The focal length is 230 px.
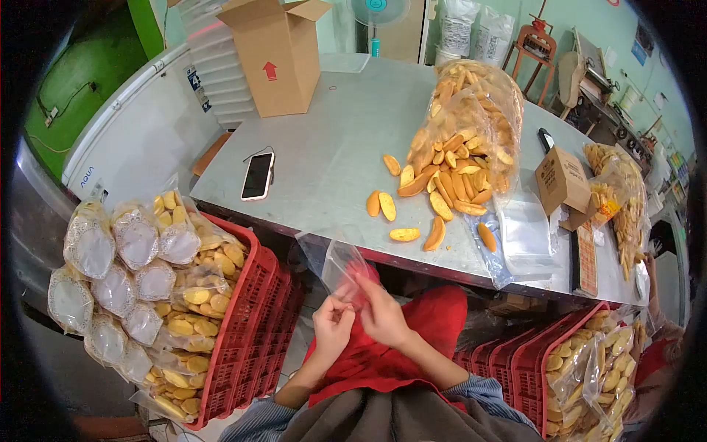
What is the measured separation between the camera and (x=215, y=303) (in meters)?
0.403

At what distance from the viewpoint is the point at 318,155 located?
26.22 inches

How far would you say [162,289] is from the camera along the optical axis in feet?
1.127

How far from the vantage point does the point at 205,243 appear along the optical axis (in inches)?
16.87

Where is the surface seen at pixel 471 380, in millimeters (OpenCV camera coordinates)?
(209, 287, 305)

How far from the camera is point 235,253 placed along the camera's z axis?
47.3 cm

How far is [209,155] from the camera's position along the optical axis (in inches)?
36.24

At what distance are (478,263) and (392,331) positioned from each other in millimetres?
296

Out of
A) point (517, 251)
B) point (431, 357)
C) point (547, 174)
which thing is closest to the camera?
point (431, 357)

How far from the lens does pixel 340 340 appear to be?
0.326 m

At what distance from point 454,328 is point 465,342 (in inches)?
19.44

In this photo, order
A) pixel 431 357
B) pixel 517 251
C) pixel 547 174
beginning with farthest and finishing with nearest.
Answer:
pixel 547 174, pixel 517 251, pixel 431 357

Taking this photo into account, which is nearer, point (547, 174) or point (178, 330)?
point (178, 330)

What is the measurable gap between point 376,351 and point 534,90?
11.589 ft

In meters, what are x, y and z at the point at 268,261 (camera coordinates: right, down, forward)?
(-0.264, 0.108, 0.622)

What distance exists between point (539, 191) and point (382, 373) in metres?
0.757

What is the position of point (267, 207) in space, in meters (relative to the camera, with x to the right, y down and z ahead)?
(-0.248, -0.048, 0.584)

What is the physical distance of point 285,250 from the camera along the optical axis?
0.928m

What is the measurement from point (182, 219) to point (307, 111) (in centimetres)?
59.6

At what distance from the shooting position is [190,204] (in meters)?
0.514

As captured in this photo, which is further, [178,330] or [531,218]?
[531,218]

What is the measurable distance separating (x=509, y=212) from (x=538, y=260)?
6.52 inches
